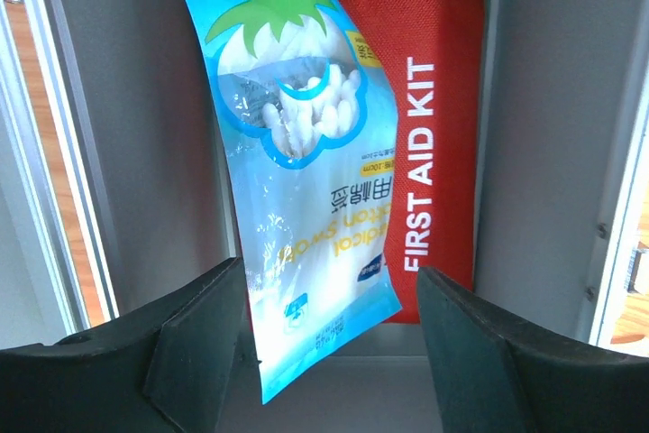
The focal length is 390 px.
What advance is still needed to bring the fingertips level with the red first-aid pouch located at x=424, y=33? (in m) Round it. 0.10 meters
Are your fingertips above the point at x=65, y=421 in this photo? yes
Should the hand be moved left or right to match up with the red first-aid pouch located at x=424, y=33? right
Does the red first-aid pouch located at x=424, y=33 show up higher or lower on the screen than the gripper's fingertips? higher
